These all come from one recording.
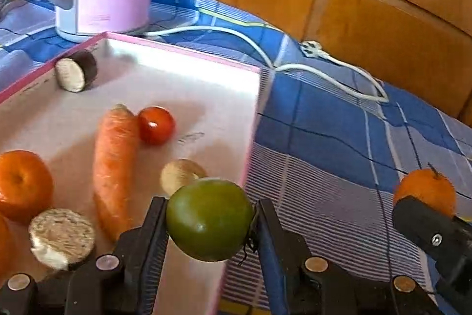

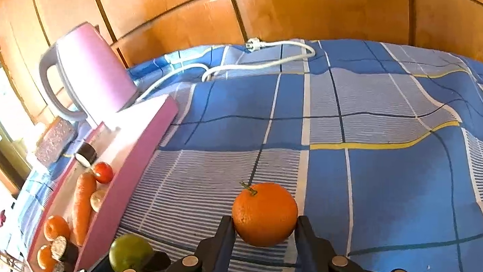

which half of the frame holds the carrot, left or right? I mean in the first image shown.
Left.
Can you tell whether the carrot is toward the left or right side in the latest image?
Left.
